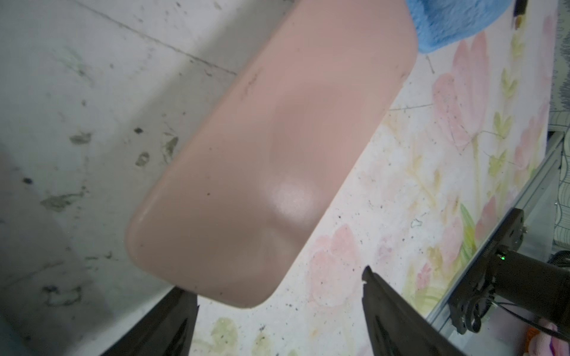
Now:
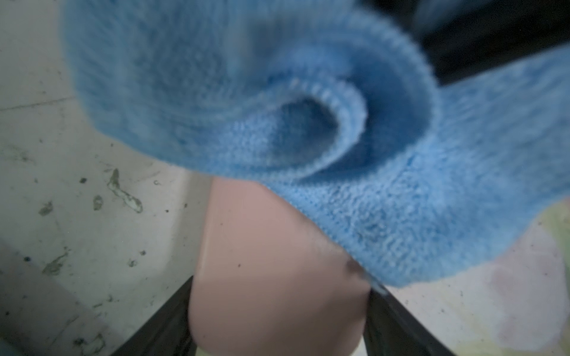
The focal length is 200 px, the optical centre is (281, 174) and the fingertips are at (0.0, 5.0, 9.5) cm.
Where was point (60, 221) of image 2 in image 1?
[91, 159]
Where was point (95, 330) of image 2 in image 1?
[76, 282]
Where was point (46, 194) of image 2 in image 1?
[88, 123]
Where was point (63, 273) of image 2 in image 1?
[68, 212]
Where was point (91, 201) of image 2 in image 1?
[137, 155]
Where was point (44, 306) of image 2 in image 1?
[23, 240]
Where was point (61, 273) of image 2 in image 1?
[64, 211]
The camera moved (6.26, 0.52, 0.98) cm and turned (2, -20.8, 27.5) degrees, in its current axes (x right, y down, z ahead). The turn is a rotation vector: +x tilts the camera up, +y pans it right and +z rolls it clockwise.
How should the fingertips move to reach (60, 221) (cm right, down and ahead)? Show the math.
Match in image 1: (91, 159)
Lens distortion: small
With the camera's turn undone = (91, 159) rotated by (-2, 20.8, -27.5) degrees = (207, 224)
Shift in x = 207 - 60 = 147 px
Pixels from centre = 207 - 281 = -74 px
Depth = (focal length · move right - pixels from centre · move ahead) / shift = (200 · 6.26 - (-74) · 0.98) / 147 = (1252 - (-72.52)) / 147 = 1324.52 / 147 = 9.0 cm
Right of the camera = (x - centre x) · depth / focal length = (60 - 281) · 9.0 / 200 = -9.9 cm
Down from the camera = (y - centre y) · depth / focal length = (221 - 174) · 9.0 / 200 = 2.1 cm
From the fingertips = (right, down, depth) - fingertips = (-9.9, 2.1, 9.0) - (0.0, 5.0, 9.5) = (-9.9, -2.9, -0.5) cm
Between the fingers? no
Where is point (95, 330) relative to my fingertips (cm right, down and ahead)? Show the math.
Match in image 1: (76, 282)
Lens distortion: small
With the camera's turn undone = (76, 282) rotated by (-2, 20.8, -27.5) degrees = (239, 322)
Shift in x = 239 - 95 = 144 px
Pixels from centre = 239 - 281 = -42 px
Depth = (focal length · move right - pixels from centre · move ahead) / shift = (200 · 6.26 - (-42) · 0.98) / 144 = (1252 - (-41.16)) / 144 = 1293.16 / 144 = 9.0 cm
Right of the camera ≈ -8.3 cm
Down from the camera ≈ 6.6 cm
From the fingertips = (right, down, depth) - fingertips = (-8.3, 6.6, 9.0) - (0.0, 5.0, 9.5) = (-8.3, 1.6, -0.5) cm
Between the fingers? no
